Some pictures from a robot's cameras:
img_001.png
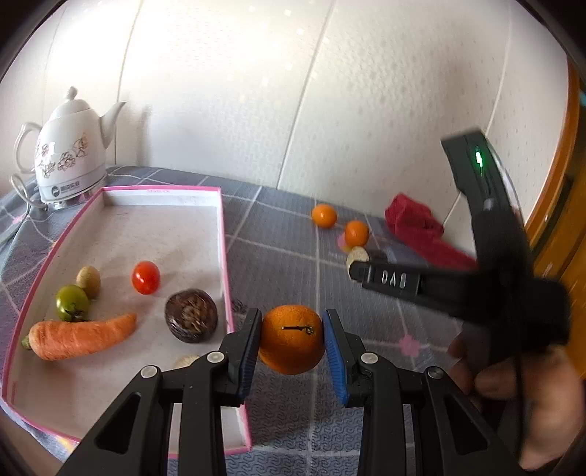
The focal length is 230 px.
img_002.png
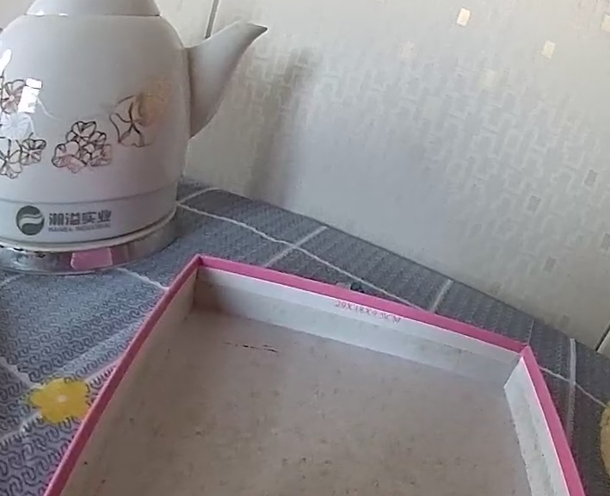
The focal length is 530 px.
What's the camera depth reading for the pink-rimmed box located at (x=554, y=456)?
20.4 cm

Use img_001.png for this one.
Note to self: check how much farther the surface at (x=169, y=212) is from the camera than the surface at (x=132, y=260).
8.0 cm

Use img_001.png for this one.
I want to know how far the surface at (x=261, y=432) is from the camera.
11.4 cm

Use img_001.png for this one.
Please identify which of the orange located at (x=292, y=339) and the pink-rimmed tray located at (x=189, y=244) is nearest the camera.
The orange

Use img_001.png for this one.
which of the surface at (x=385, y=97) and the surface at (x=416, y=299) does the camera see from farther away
The surface at (x=385, y=97)

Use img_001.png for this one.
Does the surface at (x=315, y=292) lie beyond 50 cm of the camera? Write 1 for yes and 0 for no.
0

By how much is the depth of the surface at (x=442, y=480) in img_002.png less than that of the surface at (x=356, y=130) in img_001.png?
14.1 cm

